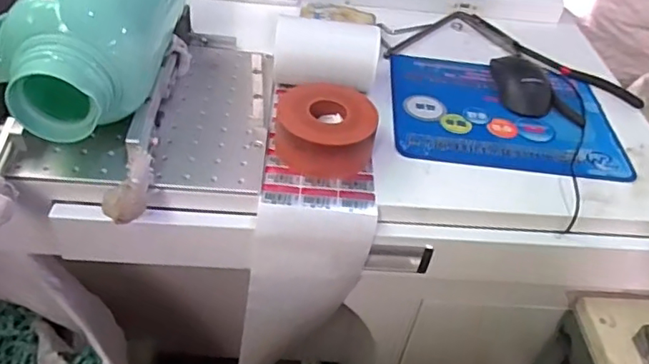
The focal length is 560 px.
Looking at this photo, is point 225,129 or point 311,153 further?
point 225,129

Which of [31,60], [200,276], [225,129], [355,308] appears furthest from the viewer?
[200,276]

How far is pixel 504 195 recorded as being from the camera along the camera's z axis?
0.548m

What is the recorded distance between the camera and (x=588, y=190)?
22.25 inches

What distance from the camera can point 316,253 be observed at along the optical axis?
0.534 metres

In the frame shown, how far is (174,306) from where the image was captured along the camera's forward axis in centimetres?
100.1

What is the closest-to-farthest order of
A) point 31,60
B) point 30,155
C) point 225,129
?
point 31,60, point 30,155, point 225,129

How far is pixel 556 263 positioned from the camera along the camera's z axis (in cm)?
57.3

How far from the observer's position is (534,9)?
0.844m

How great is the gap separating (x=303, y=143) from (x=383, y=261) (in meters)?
0.149

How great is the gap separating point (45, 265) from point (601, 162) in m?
0.656

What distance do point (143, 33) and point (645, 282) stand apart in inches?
22.08

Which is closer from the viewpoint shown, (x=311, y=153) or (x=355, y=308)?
(x=311, y=153)

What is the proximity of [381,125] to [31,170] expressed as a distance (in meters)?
0.343

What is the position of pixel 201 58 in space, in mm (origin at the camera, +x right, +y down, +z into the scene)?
(-149, -150, 674)

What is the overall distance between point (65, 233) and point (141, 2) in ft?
0.745

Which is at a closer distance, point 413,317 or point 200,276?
point 413,317

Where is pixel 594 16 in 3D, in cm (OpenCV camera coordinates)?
(59.9, -36.9, 123.4)

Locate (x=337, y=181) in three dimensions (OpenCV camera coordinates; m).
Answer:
(0.013, 0.000, 0.535)

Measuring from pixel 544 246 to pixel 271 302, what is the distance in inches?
11.09

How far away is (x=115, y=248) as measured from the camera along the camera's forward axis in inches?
20.78

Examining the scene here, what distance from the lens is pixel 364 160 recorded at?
1.819ft

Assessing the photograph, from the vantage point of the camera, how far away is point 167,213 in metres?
0.508
